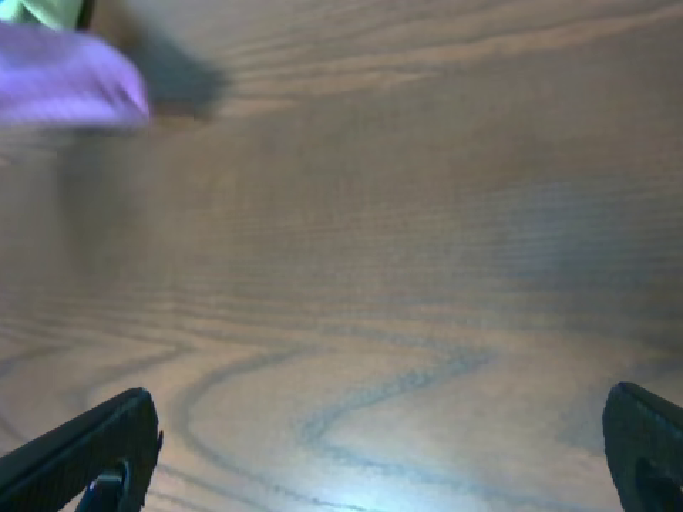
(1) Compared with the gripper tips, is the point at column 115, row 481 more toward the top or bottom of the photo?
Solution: Bottom.
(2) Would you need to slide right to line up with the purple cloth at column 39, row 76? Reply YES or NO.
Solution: NO.
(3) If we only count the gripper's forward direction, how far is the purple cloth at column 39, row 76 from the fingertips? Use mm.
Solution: 213 millimeters.
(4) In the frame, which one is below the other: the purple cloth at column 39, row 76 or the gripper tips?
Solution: The gripper tips.
